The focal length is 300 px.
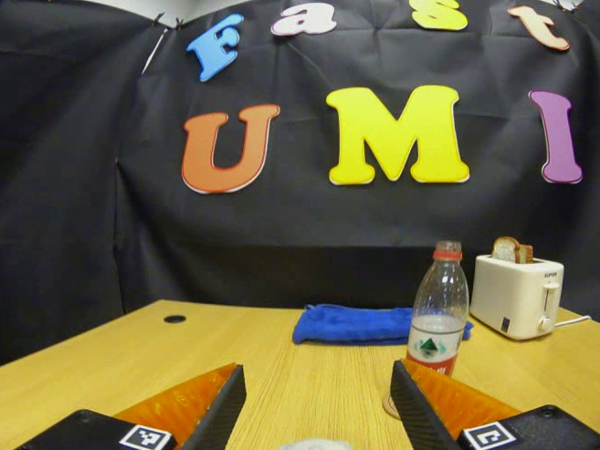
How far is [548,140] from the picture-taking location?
51.0 centimetres

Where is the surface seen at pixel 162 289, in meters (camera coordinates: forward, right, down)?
(0.817, -0.433, 0.219)

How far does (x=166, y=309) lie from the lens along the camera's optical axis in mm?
666

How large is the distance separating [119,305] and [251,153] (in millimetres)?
690

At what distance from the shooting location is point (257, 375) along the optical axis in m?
0.364

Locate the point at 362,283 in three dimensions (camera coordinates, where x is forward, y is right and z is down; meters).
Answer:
(0.656, 0.144, 0.154)

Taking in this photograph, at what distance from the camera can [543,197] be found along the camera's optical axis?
1.737ft

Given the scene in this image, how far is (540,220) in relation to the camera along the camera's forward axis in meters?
0.537

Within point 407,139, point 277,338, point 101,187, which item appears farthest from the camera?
point 101,187

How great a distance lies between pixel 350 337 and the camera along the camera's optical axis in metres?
0.468

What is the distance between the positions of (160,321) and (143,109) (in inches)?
32.11

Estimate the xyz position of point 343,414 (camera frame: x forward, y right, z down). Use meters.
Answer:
(0.263, 0.046, 0.244)

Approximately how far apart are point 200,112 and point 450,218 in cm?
81.4

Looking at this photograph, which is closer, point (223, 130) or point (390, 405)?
point (390, 405)

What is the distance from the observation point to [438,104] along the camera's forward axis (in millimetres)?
626

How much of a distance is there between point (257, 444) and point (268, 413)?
0.060 m

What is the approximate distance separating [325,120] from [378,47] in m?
0.334

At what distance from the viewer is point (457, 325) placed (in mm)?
242

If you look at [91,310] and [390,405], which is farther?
[91,310]

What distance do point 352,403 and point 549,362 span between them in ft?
1.086

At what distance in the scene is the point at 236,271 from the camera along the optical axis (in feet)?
2.429

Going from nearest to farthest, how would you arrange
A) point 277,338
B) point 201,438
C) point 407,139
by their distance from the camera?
point 201,438 < point 277,338 < point 407,139

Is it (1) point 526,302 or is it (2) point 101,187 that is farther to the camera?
(2) point 101,187
